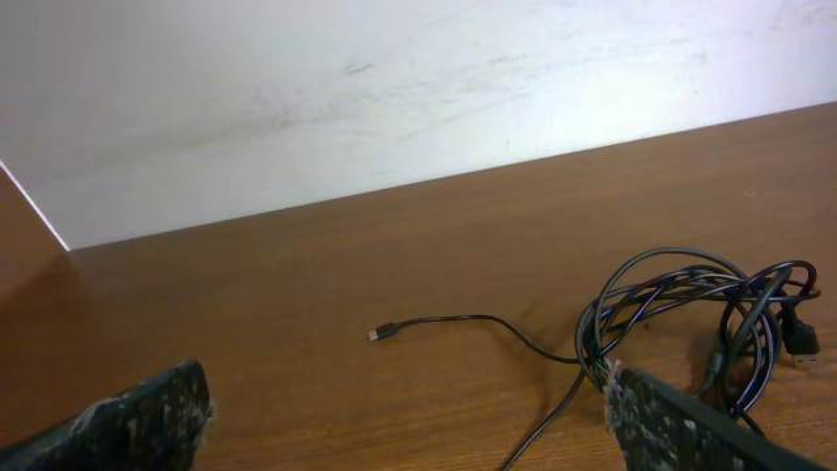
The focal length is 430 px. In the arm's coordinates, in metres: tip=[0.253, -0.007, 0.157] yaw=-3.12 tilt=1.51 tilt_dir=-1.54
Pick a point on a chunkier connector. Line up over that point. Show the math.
Chunkier connector: pixel (799, 336)
Going straight down, the gripper lands: below the picture
Offset right in the picture ≈ 0.208 m
Offset up in the picture ≈ 0.129 m
Picture right, in the arm's axes = (cos(yaw), sin(yaw)) = (cos(-3.12), sin(-3.12)) = (-1.000, -0.022)
Picture up, in the arm's axes = (-sin(yaw), cos(yaw)) = (0.022, -1.000)
Move = offset right · picture right + offset up · picture up = 0.208 · (-1.000, -0.022) + 0.129 · (0.022, -1.000) = (-0.205, -0.134) m
Target = tip + move = (0.253, -0.007) + (-0.205, -0.134) = (0.048, -0.141) m
Distance to move = √((-0.205)² + (-0.134)²) = 0.245 m
Lined up already (within 0.02 m)? 0.245 ≥ 0.02, so no
